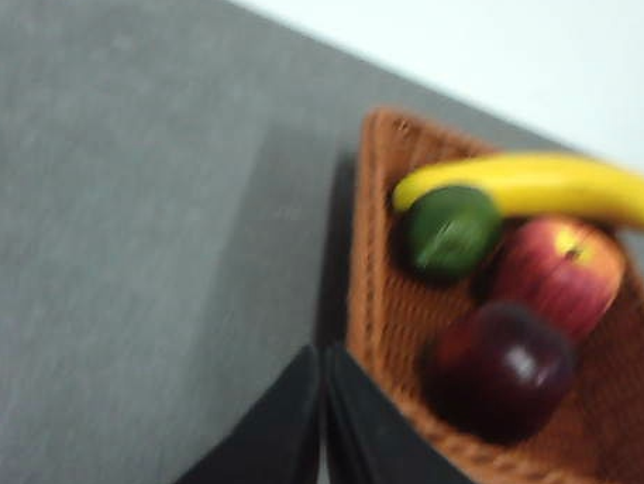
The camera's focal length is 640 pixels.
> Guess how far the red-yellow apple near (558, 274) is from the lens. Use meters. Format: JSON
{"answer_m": 0.35}
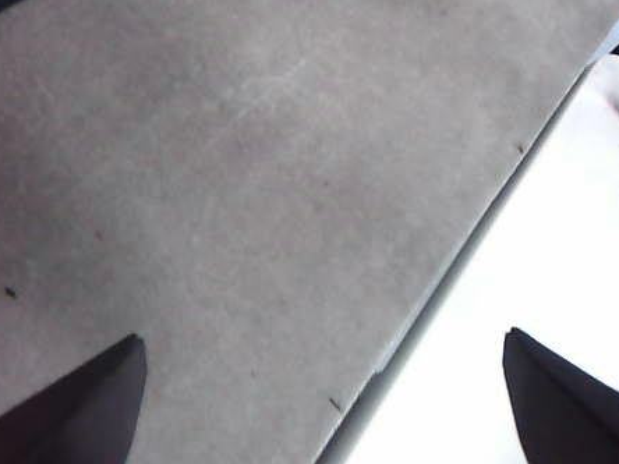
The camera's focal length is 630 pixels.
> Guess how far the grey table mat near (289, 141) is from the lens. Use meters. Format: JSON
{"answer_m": 0.35}
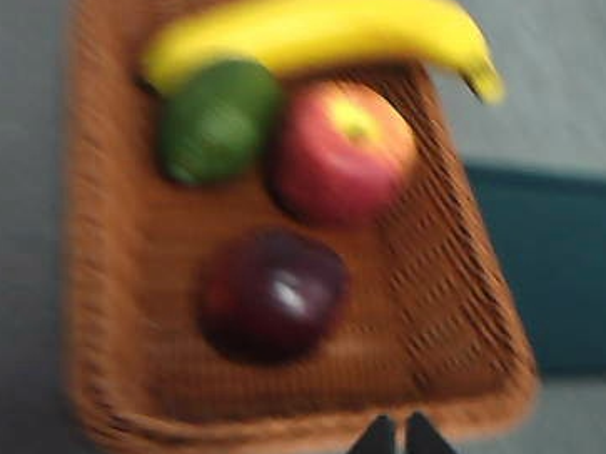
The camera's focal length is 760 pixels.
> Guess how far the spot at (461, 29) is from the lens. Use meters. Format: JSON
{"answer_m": 0.41}
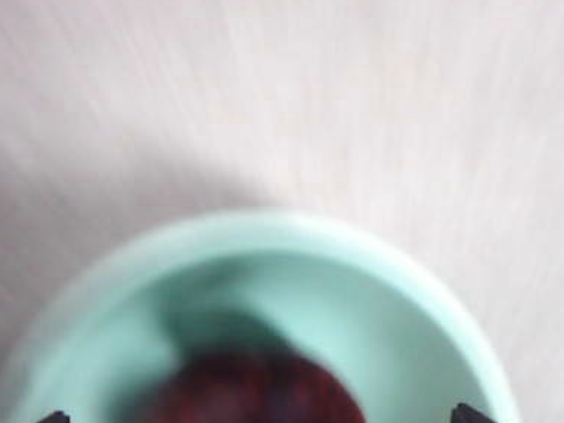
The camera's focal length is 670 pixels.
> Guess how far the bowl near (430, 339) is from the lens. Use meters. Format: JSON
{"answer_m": 0.17}
